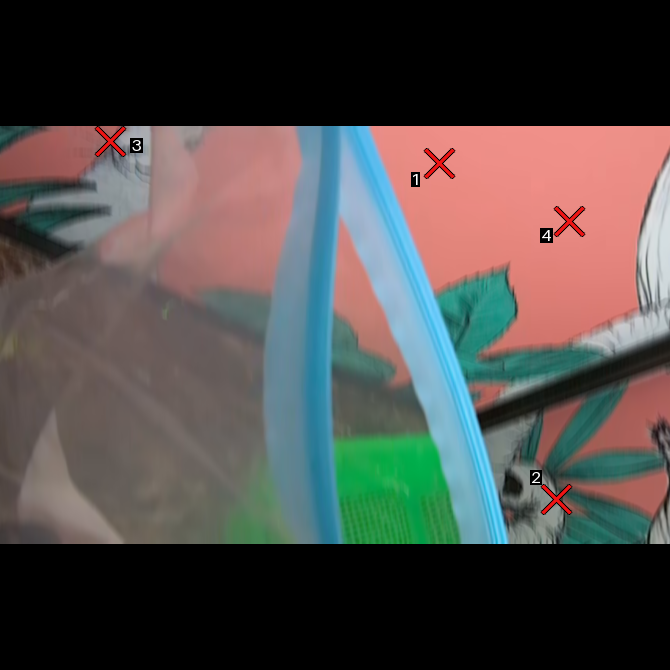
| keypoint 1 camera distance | 49.1 centimeters |
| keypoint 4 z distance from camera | 55.5 centimeters |
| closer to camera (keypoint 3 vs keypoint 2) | keypoint 3 |
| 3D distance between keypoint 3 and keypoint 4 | 45.8 centimeters |
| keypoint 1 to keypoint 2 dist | 56.1 centimeters |
